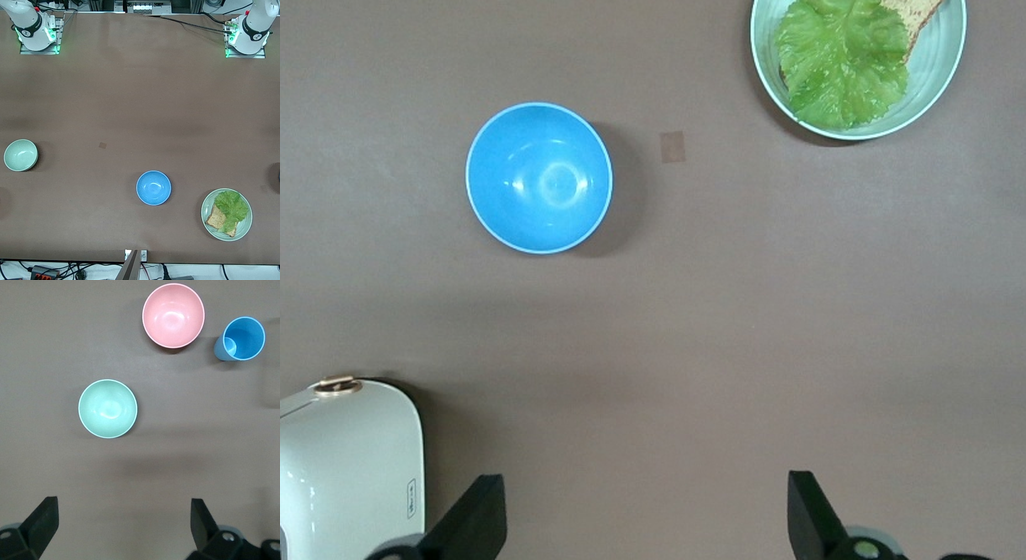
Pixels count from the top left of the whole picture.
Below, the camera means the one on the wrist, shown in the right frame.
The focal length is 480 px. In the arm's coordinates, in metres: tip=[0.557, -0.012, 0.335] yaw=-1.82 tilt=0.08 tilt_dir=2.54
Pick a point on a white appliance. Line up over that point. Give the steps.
White appliance: at (349, 469)
Where the gripper would land: (678, 308)
Gap right in the picture: about -0.282 m
Gap up in the picture: about -0.115 m
Picture right, in the arm's axes = (cos(yaw), sin(yaw)) = (cos(-1.82), sin(-1.82)) = (-0.247, -0.969)
Picture up, in the arm's axes = (-sin(yaw), cos(yaw)) = (0.969, -0.247)
Move = gap right * picture right + gap up * picture up = -0.282 * (-0.247, -0.969) + (-0.115) * (0.969, -0.247) = (-0.042, 0.302) m
Target = tip + move = (0.557, -0.012) + (-0.042, 0.302) = (0.515, 0.290) m
Distance to move = sqrt((-0.042)^2 + 0.302^2) = 0.305 m
Lined up before the move (within 0.02 m)? 0.305 >= 0.02, so no
